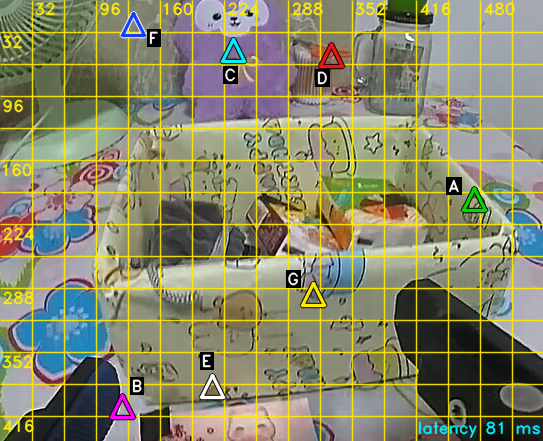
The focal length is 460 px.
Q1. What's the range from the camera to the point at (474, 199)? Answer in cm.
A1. 22.5 cm

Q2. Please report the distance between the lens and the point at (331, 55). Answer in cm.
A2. 53.6 cm

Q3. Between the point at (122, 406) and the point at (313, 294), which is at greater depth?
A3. the point at (122, 406)

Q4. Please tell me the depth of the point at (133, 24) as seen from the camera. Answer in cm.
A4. 57.4 cm

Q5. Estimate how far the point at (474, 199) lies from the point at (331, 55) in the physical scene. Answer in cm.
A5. 36.8 cm

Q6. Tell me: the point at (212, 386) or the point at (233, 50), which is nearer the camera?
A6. the point at (212, 386)

